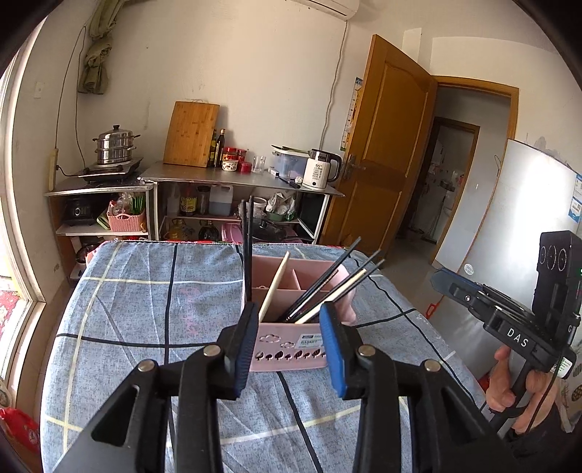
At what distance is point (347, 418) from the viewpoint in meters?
0.238

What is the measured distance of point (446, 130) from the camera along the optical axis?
2373 millimetres

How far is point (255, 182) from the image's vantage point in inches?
46.23

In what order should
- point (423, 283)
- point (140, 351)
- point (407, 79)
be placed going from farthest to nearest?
point (423, 283) → point (407, 79) → point (140, 351)

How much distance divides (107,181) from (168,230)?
0.581 m

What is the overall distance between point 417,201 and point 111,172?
3.661 m

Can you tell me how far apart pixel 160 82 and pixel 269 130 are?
0.864 meters

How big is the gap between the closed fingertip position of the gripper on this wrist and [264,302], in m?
0.127

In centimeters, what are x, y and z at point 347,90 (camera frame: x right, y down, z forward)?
(47.9, -126.7, 139.7)

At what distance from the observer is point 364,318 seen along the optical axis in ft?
1.414

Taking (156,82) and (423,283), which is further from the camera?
(423,283)

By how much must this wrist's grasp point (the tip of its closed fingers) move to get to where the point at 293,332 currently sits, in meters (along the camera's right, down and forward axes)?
(0.007, 0.064, 0.126)

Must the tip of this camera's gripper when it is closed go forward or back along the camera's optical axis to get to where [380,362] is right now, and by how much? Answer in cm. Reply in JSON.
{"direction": "back", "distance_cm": 5.9}

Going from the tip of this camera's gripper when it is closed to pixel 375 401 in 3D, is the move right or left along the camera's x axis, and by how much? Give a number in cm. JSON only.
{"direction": "right", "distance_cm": 2.8}

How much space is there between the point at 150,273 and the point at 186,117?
1217mm

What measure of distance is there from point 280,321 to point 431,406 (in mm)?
253

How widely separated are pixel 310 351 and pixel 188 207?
1.337 m

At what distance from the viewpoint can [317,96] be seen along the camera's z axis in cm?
136.7

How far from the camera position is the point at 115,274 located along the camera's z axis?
0.365 m

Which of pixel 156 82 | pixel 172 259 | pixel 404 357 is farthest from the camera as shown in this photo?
pixel 156 82

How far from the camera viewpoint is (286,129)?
1445 mm

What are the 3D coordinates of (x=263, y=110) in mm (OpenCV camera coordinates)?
(-163, -961, 1324)

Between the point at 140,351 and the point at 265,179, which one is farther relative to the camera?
the point at 265,179

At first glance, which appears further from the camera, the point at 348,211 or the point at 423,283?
the point at 423,283

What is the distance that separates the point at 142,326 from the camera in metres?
0.288

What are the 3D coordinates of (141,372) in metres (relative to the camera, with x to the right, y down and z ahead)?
(-0.054, 0.045, 0.060)

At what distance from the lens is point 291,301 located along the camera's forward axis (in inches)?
11.36
